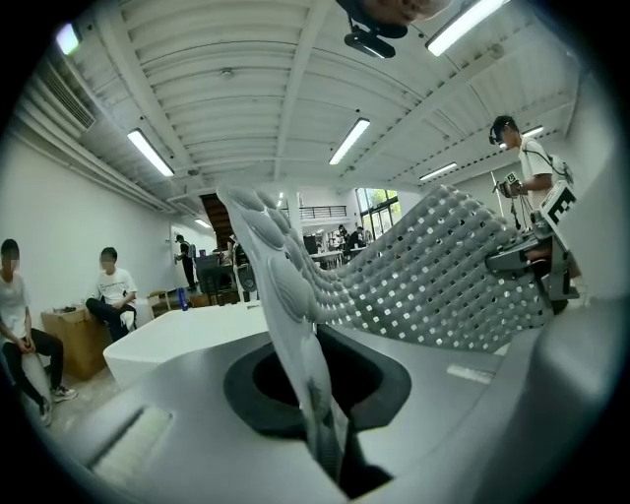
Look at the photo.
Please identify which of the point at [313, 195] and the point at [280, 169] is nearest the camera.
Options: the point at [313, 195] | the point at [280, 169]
the point at [280, 169]
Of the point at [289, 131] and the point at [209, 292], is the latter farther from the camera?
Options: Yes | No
Yes
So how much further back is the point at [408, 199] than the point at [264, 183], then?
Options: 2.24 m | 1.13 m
1.13 m
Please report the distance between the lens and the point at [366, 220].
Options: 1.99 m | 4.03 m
4.03 m
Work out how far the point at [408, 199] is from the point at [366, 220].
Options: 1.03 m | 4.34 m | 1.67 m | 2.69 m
1.67 m
